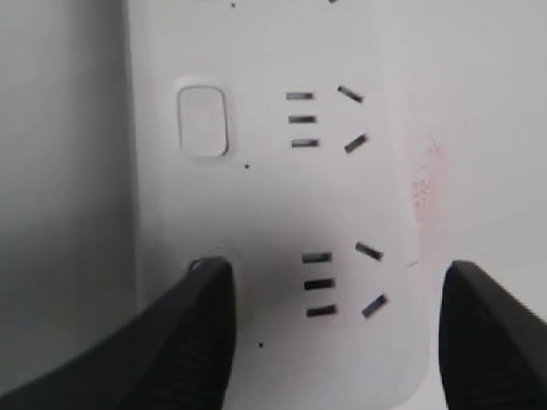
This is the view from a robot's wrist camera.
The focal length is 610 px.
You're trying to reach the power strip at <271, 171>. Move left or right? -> left
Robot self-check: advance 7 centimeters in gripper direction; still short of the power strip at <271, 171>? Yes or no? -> no
